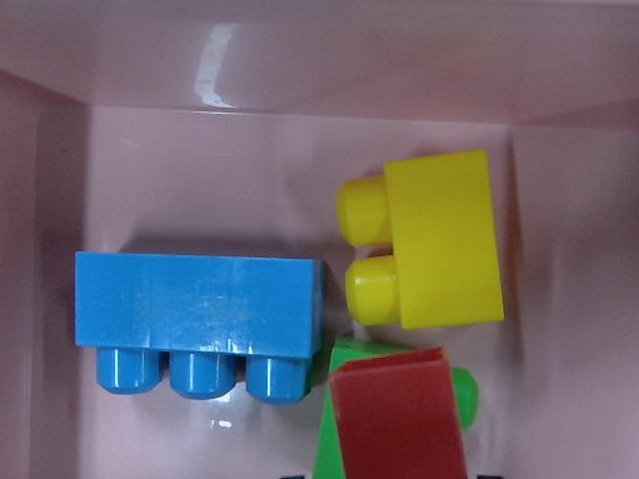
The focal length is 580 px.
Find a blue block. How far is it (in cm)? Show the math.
Pixel: (208, 312)
Opposite edges: (77, 324), (320, 332)
Span in pixels = √((320 − 77)² + (332 − 324)²) = 243 px
Real span ≈ 9.6 cm
Depth = focal length × real span / span in pixels = 580 × 9.6 / 243 = 22.9 cm
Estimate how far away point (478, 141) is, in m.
0.245
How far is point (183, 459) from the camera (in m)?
0.267
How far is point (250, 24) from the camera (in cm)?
16.7
